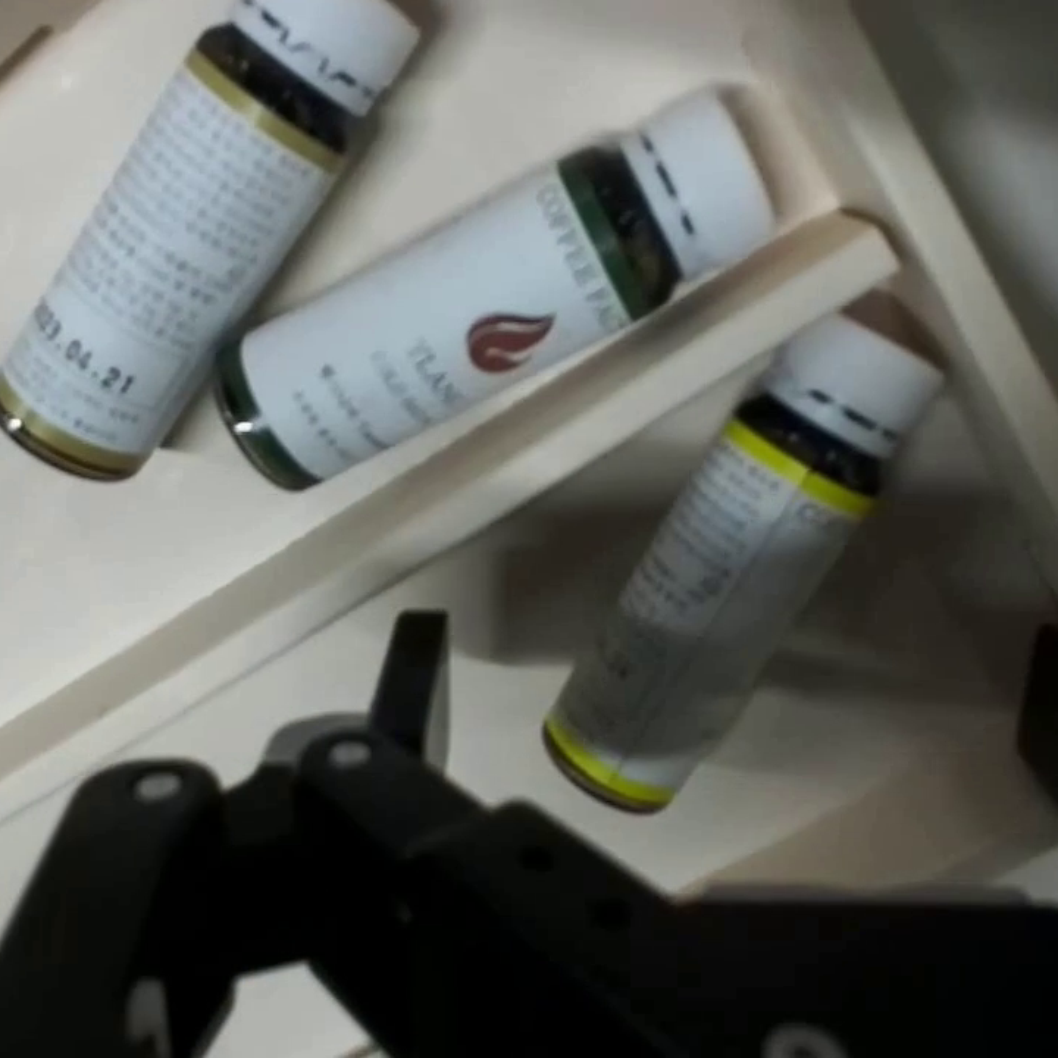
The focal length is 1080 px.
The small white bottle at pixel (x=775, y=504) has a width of 23 mm.
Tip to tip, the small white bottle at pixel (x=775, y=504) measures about 77 mm.
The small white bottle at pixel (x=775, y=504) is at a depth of 144 mm.
